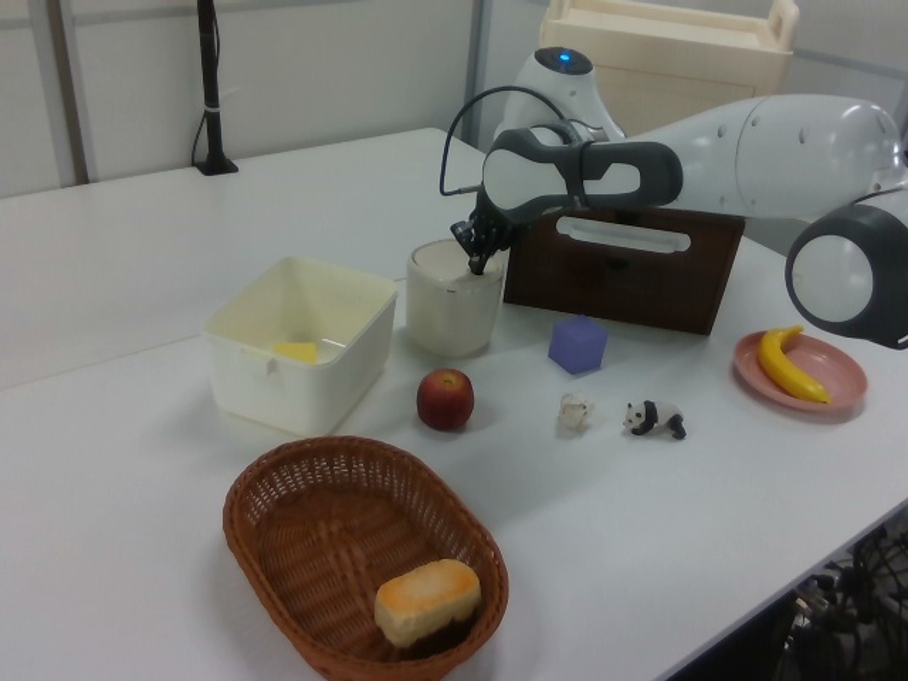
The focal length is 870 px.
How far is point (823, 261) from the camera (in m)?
0.65
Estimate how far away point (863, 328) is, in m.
0.66
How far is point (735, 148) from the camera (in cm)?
76.5
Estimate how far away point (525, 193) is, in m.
0.92
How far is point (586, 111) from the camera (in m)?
0.97
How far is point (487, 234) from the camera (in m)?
1.18
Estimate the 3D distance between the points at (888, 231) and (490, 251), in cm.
64.3
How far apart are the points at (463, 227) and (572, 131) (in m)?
0.25
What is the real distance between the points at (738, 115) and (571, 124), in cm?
23.4
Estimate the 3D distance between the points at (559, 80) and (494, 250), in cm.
30.9
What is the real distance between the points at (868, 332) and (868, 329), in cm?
0.3
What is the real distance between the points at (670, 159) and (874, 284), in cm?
23.3
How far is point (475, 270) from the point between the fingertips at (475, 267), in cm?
1.4
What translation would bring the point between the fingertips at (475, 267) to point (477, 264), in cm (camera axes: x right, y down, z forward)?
0.2, -0.2, -2.0
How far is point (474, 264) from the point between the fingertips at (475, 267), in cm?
2.1
